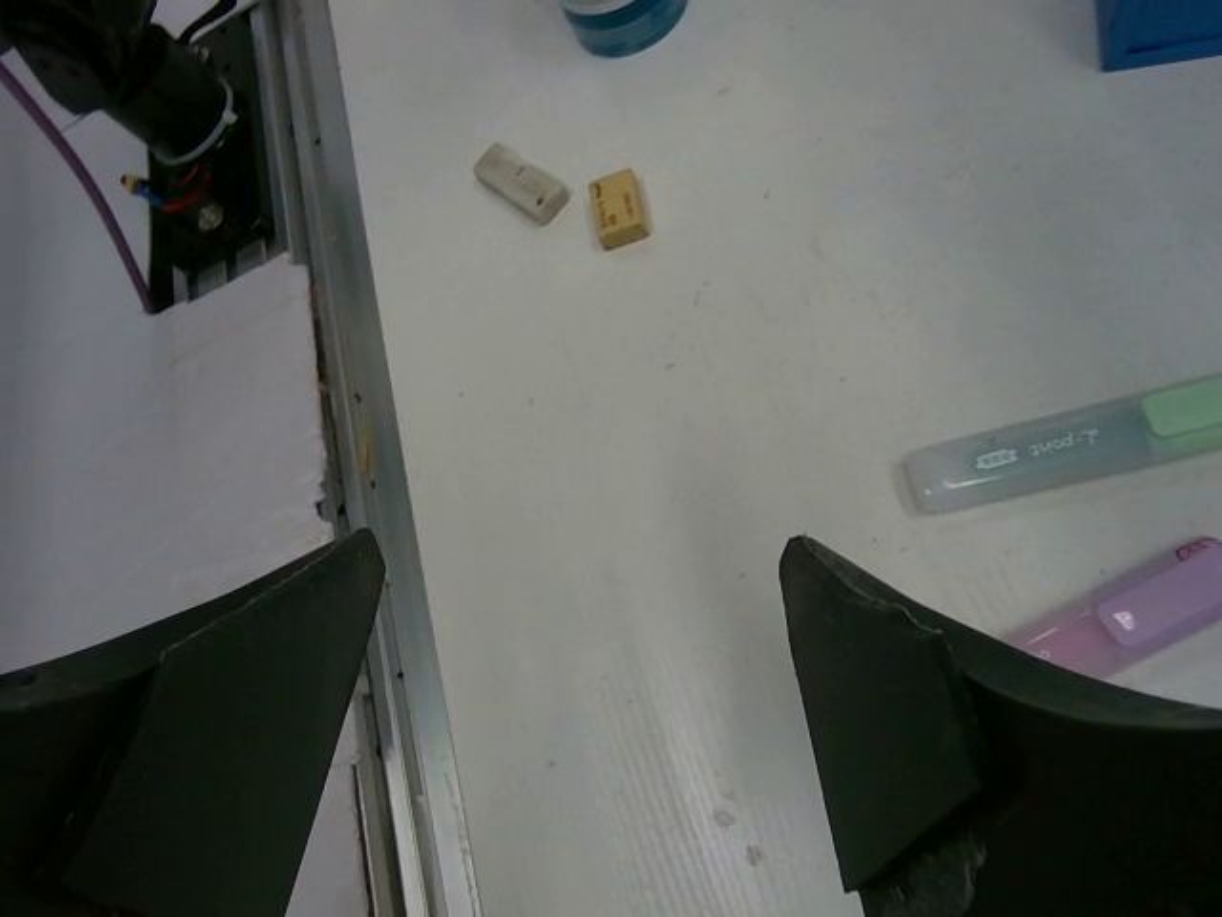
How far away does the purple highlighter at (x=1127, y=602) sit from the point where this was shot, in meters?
0.226m

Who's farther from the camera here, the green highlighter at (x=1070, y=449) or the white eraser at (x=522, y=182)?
the white eraser

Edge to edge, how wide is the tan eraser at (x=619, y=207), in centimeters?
2.5cm

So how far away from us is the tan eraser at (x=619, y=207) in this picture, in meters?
0.343m

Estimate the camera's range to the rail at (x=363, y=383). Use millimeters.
392mm

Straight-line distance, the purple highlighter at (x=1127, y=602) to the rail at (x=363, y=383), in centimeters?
34.4cm

